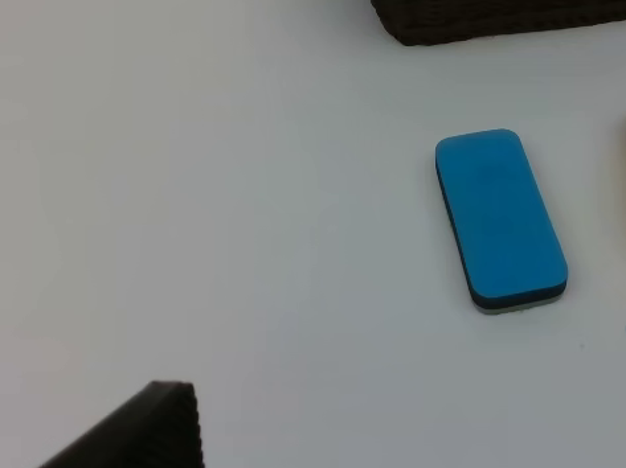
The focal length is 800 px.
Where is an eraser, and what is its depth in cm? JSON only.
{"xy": [500, 220], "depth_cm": 41.7}
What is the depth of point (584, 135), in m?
0.47
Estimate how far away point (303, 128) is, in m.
0.48
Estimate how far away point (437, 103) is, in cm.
48.8
